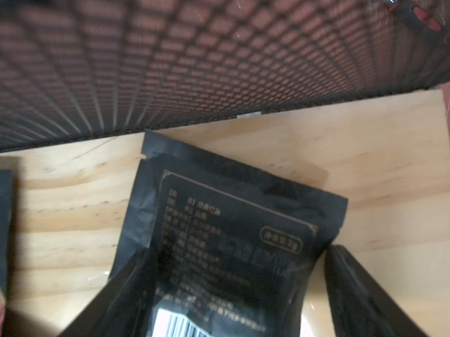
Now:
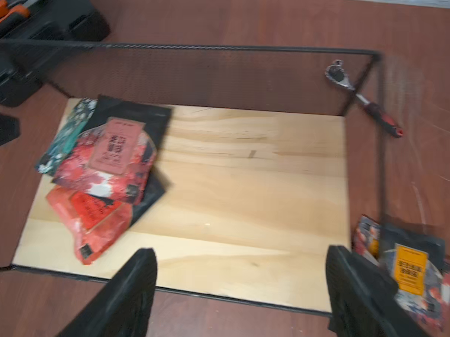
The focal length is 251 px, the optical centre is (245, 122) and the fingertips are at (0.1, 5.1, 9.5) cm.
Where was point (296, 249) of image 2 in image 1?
out of view
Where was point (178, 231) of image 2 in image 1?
out of view
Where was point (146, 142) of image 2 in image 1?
out of view
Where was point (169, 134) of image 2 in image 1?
[29, 229]
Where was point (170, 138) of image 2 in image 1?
[34, 237]
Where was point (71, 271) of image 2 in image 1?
out of view
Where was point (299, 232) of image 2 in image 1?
out of view
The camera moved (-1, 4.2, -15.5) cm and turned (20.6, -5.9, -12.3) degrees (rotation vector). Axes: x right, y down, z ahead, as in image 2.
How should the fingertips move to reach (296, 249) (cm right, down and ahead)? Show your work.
Same point in image 1: out of view, so can't triangulate
Depth ≈ 20.2 cm
Right of the camera ≈ 4.1 cm
Down from the camera ≈ 9.6 cm
Offset = (right, down, depth) - fingertips = (4.1, 9.6, 20.2) - (0.1, 5.1, 9.5) = (4.0, 4.5, 10.7) cm
Is that point where the fingertips would close? no
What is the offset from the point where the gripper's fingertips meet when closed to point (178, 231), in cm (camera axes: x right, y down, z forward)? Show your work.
Same point in image 1: out of view, so can't triangulate
Depth ≈ 21.1 cm
Right of the camera ≈ -5.6 cm
Down from the camera ≈ 8.6 cm
Offset = (right, down, depth) - fingertips = (-5.6, 8.6, 21.1) - (0.1, 5.1, 9.5) = (-5.7, 3.5, 11.6) cm
Is that point where the fingertips would close? no
